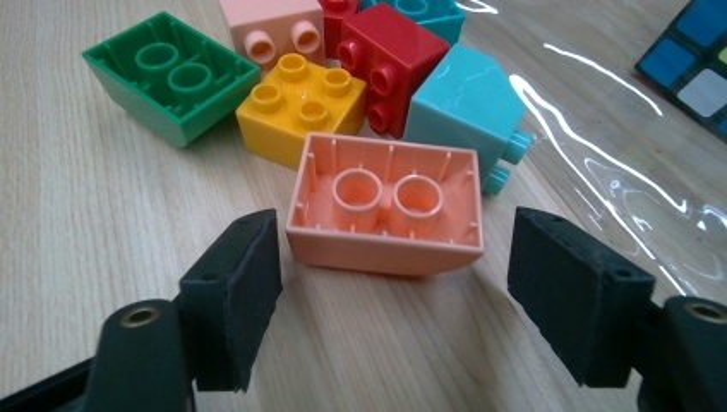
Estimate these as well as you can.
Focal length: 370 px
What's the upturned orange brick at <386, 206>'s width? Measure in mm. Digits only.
43
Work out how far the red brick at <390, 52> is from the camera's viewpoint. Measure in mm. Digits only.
113
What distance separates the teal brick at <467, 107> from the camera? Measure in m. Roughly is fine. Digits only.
0.10
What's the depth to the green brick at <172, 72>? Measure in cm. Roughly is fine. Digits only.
12
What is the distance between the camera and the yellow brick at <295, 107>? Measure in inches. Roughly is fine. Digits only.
5
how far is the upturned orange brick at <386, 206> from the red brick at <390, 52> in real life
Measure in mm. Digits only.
50
